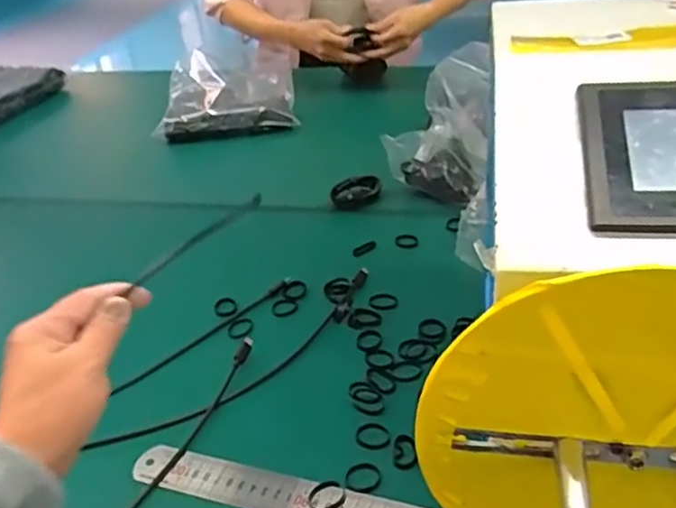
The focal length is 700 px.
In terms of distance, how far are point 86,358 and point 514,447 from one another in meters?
0.229

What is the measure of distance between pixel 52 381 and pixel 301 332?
343 millimetres

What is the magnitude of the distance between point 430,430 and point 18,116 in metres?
1.309

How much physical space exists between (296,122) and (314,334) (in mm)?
583

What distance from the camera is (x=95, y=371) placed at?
0.380m

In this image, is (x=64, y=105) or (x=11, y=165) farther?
(x=64, y=105)

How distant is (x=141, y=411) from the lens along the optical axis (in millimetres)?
630

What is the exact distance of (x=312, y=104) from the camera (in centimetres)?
120.9

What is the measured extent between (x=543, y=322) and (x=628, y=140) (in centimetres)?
12.9

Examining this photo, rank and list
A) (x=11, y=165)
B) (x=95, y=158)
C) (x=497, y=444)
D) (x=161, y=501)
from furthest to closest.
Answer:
(x=95, y=158)
(x=11, y=165)
(x=161, y=501)
(x=497, y=444)

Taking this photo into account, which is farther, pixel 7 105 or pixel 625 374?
pixel 7 105

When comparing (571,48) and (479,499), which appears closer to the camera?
(479,499)

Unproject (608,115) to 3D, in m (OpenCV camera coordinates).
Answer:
(0.144, -0.073, 0.373)

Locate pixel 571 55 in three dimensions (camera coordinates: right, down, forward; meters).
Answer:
(0.139, -0.118, 0.417)

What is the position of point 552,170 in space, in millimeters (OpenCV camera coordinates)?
(112, -44, 364)

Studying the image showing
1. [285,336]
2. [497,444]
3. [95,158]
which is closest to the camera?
[497,444]

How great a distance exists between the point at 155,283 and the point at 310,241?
19.1 centimetres

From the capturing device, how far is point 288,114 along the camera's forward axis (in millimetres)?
1185

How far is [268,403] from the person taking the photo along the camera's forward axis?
642 mm

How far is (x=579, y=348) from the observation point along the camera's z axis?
0.295 metres

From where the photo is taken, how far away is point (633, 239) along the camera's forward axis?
13.02 inches

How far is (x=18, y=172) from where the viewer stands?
4.388 feet

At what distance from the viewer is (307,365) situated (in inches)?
26.41
